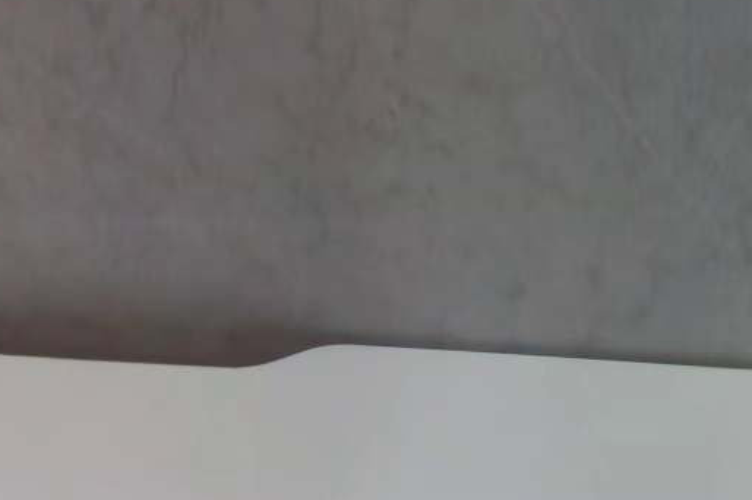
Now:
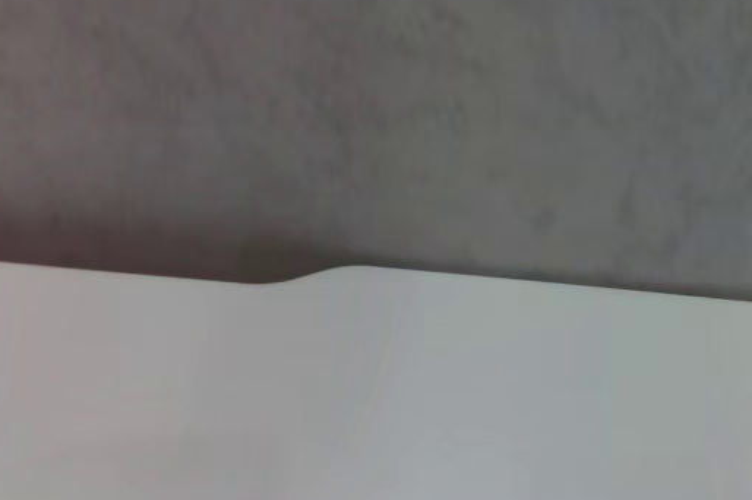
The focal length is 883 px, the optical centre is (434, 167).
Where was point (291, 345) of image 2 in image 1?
[271, 428]
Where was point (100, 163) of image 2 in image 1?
[83, 251]
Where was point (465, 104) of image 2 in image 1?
[435, 185]
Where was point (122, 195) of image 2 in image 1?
[104, 281]
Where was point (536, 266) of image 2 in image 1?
[511, 340]
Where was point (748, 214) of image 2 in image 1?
[712, 284]
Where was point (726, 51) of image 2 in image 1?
[679, 131]
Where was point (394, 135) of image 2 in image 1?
[368, 216]
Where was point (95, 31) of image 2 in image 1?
[78, 126]
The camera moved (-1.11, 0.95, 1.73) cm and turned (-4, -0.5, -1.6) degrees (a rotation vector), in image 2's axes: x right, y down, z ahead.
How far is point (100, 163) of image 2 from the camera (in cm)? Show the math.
In image 1: (83, 251)
Lens distortion: small
Corrected for the turn = (83, 251) rotated by (4, 0.5, 1.6) degrees = (92, 179)
Parallax in y = 179 − 163 = 16 px
Pixels from centre = 179 − 167 = 12 px
Depth = (focal length × move down − pixels from centre × move ahead) ÷ parallax = (883 × 0.95 − 12 × 1.73) ÷ 16 = (838.85 − 20.76) ÷ 16 = 818.09 ÷ 16 = 51.1 cm
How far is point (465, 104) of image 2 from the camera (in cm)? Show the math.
In image 1: (435, 185)
Lens distortion: small
Corrected for the turn = (435, 185) rotated by (4, 0.5, 1.6) degrees = (443, 123)
Parallax in x = 443 − 465 = -22 px
Pixels from centre = 443 − 434 = 9 px
Depth = (focal length × move right − pixels from centre × move ahead) ÷ parallax = (883 × (-1.11) − 9 × 1.73) ÷ (-22) = (-980.13 − 15.57) ÷ (-22) = -995.7 ÷ (-22) = 45.3 cm
